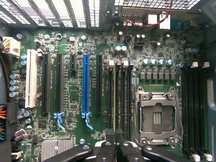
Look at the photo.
depth reading for the spot at (x=75, y=66) (inches): 8.3
depth reading for the spot at (x=99, y=116) (inches): 8.5
depth reading for the spot at (x=32, y=50) (inches): 7.8
depth reading for the spot at (x=15, y=70) (inches): 8.2
